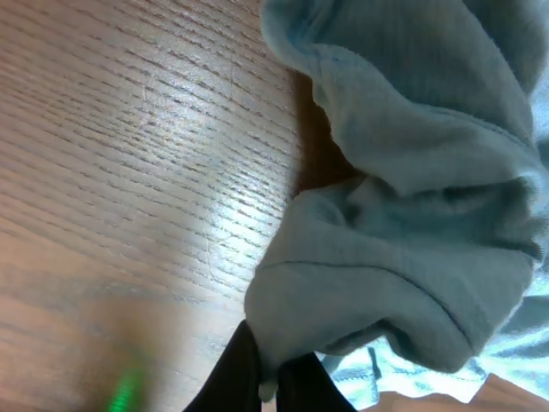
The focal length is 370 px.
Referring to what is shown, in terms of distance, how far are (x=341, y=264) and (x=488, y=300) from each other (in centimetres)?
4.6

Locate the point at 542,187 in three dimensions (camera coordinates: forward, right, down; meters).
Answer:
(0.113, 0.081, -0.006)

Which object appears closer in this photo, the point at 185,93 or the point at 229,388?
the point at 229,388

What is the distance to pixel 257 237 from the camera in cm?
15.8

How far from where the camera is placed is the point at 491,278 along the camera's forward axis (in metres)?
0.110

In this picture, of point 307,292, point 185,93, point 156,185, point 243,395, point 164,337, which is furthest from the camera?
point 164,337

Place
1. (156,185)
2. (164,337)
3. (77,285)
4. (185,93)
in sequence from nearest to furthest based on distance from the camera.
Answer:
1. (185,93)
2. (156,185)
3. (77,285)
4. (164,337)

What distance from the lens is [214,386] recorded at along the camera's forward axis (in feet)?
0.202

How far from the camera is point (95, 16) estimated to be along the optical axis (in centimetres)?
11.1

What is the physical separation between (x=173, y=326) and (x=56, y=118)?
0.386 feet

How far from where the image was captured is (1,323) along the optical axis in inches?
7.88

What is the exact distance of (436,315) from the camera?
0.330 feet

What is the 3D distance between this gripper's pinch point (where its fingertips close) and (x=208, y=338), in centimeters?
11.6

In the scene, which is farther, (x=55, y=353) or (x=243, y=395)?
(x=55, y=353)

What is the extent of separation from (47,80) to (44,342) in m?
0.159

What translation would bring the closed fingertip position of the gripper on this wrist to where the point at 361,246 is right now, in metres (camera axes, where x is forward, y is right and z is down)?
(0.006, 0.026, -0.023)

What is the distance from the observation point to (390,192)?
11.6 centimetres

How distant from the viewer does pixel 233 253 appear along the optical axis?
0.164 meters

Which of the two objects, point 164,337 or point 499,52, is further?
point 164,337

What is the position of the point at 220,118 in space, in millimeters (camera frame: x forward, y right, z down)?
(128, -19, -30)

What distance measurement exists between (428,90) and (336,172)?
1.61 inches

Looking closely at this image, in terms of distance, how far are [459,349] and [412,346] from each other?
13 mm

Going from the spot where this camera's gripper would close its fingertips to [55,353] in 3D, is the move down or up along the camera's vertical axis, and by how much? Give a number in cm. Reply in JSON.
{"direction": "down", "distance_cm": 5.3}

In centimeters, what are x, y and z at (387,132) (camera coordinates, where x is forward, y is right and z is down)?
(11.1, 3.4, -2.2)

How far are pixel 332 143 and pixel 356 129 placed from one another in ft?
0.063

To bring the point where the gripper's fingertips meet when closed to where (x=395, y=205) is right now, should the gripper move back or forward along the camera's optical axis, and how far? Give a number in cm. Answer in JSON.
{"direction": "forward", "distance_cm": 2.1}

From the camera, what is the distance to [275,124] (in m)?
0.129
